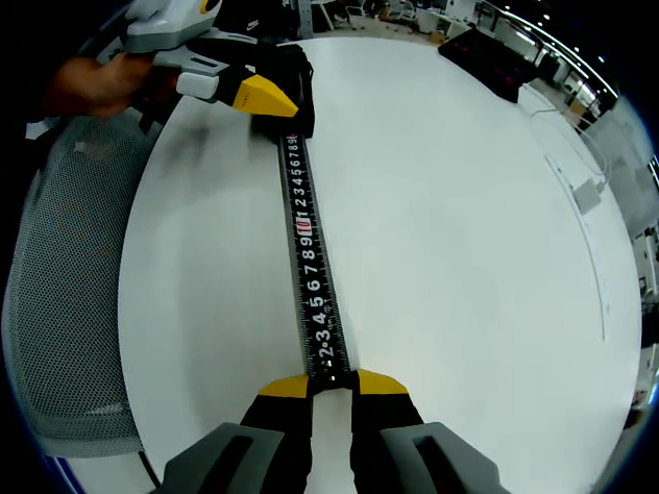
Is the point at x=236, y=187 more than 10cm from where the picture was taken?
Yes
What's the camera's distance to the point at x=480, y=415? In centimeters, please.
10.0cm
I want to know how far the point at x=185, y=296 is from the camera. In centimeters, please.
14.0cm
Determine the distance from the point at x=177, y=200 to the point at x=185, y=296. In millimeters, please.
96mm
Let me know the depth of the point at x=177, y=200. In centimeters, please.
17.3cm
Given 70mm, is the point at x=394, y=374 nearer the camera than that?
No
